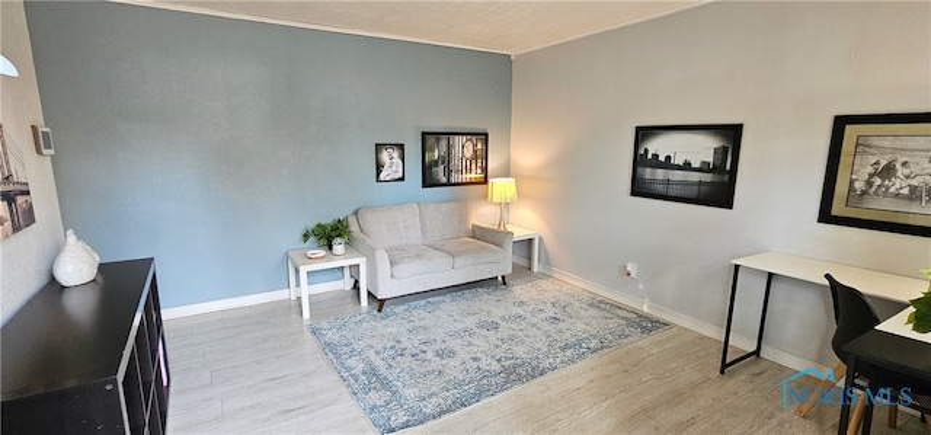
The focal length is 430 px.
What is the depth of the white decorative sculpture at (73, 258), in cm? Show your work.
Edge pixels: (70, 229), (70, 287)
True size ~ 28.6 cm
Size in the image = 287 - 229 = 58 px
Depth = focal length * true size / size in the image = 430 * 28.6 / 58 = 212.0 cm
